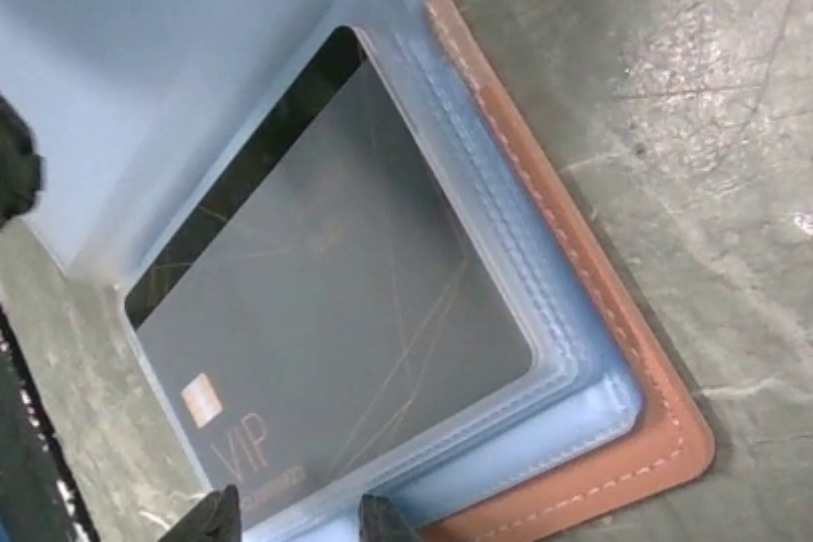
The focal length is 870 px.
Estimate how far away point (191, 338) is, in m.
0.166
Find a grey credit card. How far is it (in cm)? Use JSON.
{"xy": [330, 334], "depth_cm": 13.9}
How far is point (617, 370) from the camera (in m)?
0.112
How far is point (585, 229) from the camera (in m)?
0.114
